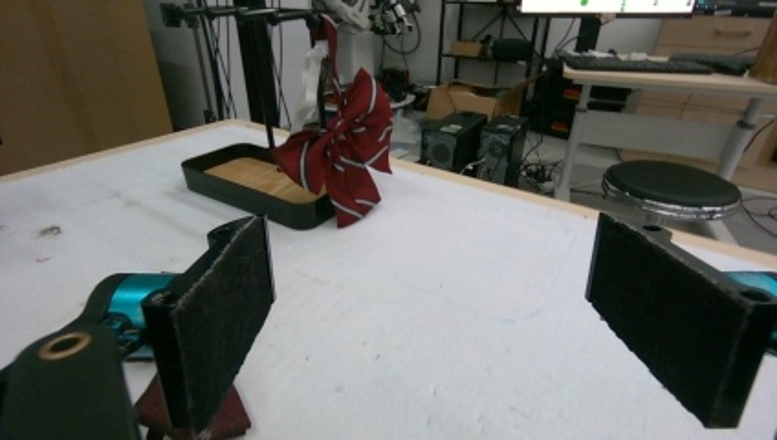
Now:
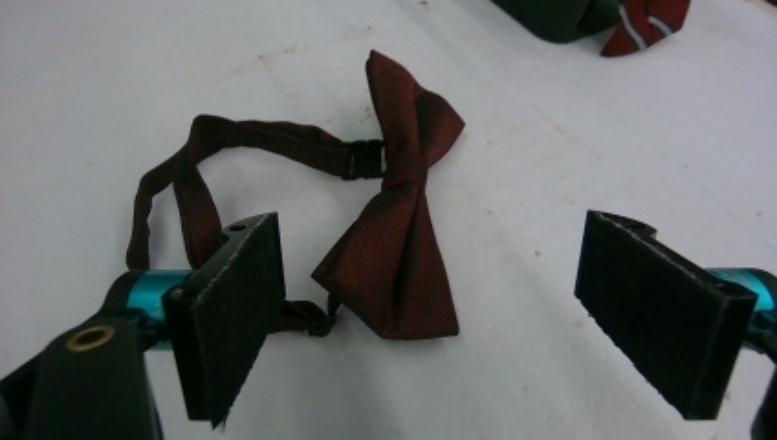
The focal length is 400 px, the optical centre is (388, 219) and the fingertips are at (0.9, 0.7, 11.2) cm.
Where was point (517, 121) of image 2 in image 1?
[285, 284]
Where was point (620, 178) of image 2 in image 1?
[357, 295]
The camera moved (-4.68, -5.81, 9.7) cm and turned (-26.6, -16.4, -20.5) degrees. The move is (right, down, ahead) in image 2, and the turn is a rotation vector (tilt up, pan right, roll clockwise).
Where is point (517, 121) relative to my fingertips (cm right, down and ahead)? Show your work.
In image 1: (285, 284)
Lens distortion: small
Without the rotation = (285, 284) rotated by (26.6, 16.4, 20.5) degrees = (417, 77)
Disparity in x = 417 - 517 = -100 px
Pixels from centre = 417 - 388 = 29 px
Depth = (focal length * move right - pixels from centre * move ahead) / disparity = (400 * (-4.68) - 29 * 9.7) / (-100) = (-1872 - 281.3) / (-100) = -2153.3 / (-100) = 21.5 cm
Right of the camera = (x - centre x) * depth / focal length = (517 - 388) * 21.5 / 400 = 6.9 cm
Down from the camera = (y - centre y) * depth / focal length = (121 - 219) * 21.5 / 400 = -5.3 cm
Offset = (right, down, depth) - fingertips = (6.9, -5.3, 21.5) - (0.9, 0.7, 11.2) = (6.0, -6.0, 10.3) cm
Would closing now pinch that exact spot? no
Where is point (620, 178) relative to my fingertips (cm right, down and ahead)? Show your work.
In image 1: (357, 295)
Lens distortion: small
Without the rotation = (357, 295) rotated by (26.6, 16.4, 20.5) degrees = (482, 113)
Disparity in x = 482 - 620 = -138 px
Pixels from centre = 482 - 388 = 94 px
Depth = (focal length * move right - pixels from centre * move ahead) / disparity = (400 * (-4.68) - 94 * 9.7) / (-138) = (-1872 - 911.8) / (-138) = -2783.8 / (-138) = 20.2 cm
Right of the camera = (x - centre x) * depth / focal length = (620 - 388) * 20.2 / 400 = 11.7 cm
Down from the camera = (y - centre y) * depth / focal length = (178 - 219) * 20.2 / 400 = -2.1 cm
Offset = (right, down, depth) - fingertips = (11.7, -2.1, 20.2) - (0.9, 0.7, 11.2) = (10.8, -2.8, 9.0) cm
Would closing now pinch that exact spot? no
